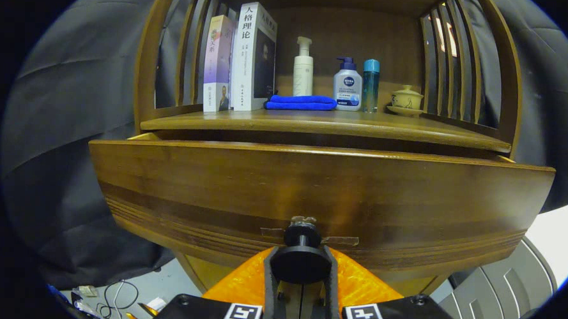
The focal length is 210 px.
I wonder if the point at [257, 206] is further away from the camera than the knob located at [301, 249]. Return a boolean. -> true
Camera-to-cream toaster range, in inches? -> cream toaster not found
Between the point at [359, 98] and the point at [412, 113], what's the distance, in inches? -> 5.1
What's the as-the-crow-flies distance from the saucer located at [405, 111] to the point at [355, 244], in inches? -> 15.2
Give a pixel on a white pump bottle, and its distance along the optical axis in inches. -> [303, 67], 16.5 inches
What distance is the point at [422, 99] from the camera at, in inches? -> 17.4
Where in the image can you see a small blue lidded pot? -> small blue lidded pot not visible
